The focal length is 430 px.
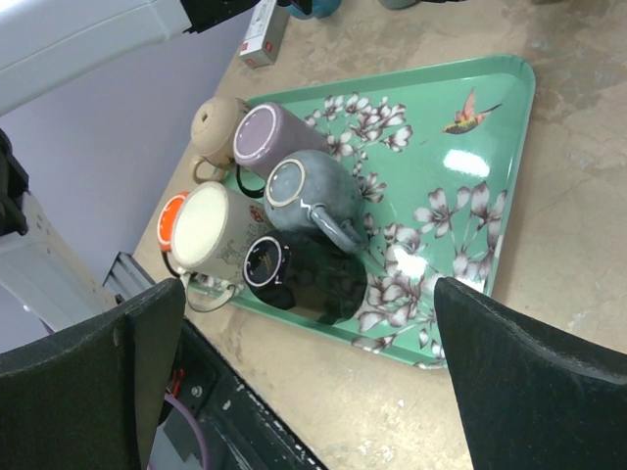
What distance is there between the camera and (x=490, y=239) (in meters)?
0.377

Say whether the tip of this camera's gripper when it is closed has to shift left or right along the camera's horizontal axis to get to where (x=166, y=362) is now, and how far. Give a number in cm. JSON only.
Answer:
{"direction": "left", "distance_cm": 4.4}

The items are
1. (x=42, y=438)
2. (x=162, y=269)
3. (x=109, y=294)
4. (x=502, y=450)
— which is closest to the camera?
(x=42, y=438)

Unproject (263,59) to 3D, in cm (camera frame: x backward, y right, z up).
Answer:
(-68.1, -8.0, 28.0)

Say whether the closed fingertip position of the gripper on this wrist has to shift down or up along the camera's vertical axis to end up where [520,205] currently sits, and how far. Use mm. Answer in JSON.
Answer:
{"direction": "up", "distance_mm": 44}

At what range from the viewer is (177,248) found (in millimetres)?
480

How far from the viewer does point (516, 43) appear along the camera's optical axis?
0.425 metres

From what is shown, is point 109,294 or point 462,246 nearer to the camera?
point 462,246

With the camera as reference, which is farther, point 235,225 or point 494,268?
point 235,225

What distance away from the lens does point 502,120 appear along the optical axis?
0.405 metres

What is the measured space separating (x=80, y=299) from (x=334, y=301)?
0.252 m

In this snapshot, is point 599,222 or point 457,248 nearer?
point 599,222

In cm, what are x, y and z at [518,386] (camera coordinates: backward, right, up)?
(-8.8, 4.3, -3.2)

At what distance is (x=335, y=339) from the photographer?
43.0 cm

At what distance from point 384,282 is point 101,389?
35.9 centimetres

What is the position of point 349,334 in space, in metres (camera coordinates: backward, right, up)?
(-0.432, 0.036, -0.101)

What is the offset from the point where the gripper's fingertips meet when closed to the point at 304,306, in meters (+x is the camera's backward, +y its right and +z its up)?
(-0.253, -0.007, -0.051)

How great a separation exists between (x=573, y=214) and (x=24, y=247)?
0.453m

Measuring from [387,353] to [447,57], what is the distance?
1.078 feet

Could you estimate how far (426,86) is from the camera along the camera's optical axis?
1.553ft

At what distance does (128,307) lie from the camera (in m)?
0.111

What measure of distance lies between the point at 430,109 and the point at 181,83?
485mm

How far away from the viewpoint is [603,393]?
62 millimetres

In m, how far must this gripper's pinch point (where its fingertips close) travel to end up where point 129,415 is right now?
0.069

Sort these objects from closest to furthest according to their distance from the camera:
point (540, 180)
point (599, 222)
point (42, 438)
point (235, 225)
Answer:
point (42, 438) < point (599, 222) < point (540, 180) < point (235, 225)

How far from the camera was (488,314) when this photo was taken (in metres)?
0.105

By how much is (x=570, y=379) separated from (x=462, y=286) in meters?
0.059
